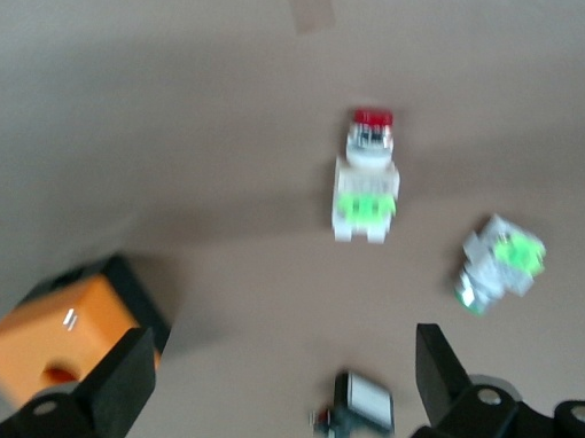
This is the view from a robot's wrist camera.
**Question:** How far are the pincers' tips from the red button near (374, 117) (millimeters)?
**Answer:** Measured from the fingertips, the red button near (374, 117) is 142 millimeters away.

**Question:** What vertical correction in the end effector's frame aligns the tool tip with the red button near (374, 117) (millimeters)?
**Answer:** In the gripper's frame, the vertical correction needed to align with the red button near (374, 117) is 83 millimeters up.

